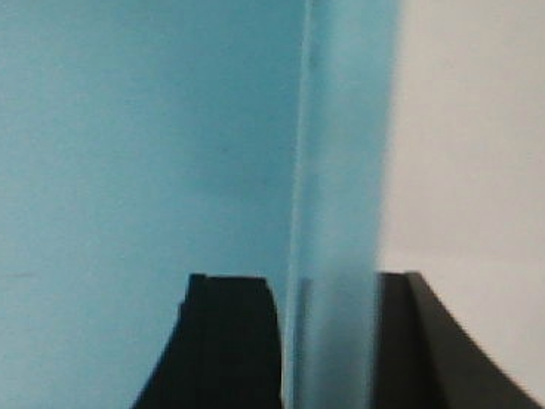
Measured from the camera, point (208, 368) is 88 mm away.
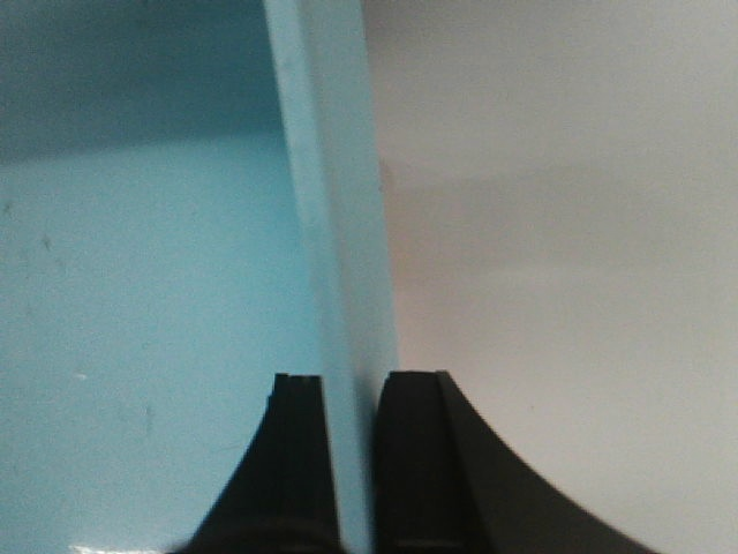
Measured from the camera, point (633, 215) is 273 mm away.
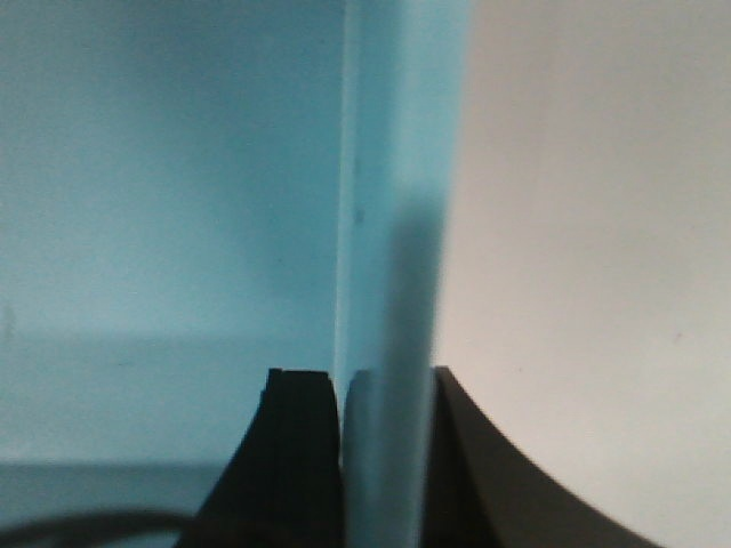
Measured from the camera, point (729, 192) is 166 mm away.
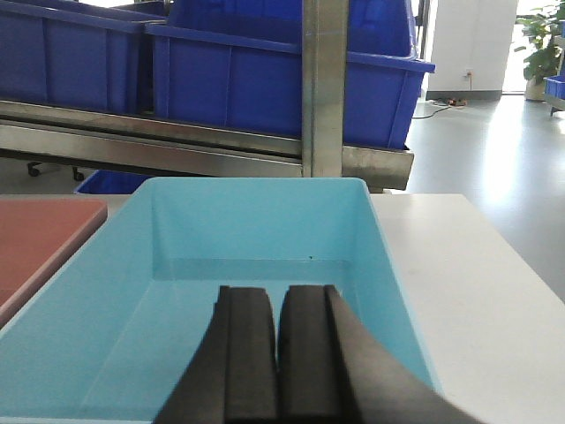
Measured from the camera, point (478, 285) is 474 mm away.
